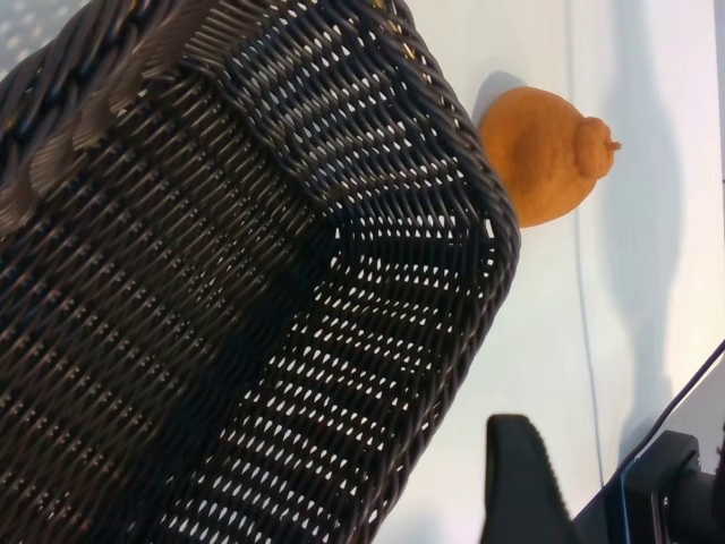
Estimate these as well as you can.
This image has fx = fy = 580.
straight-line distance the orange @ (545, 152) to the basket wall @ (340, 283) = 18 cm
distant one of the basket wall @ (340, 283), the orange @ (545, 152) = The orange
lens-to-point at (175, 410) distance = 29 cm
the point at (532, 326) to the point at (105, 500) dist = 37 cm
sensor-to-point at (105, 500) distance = 28 cm
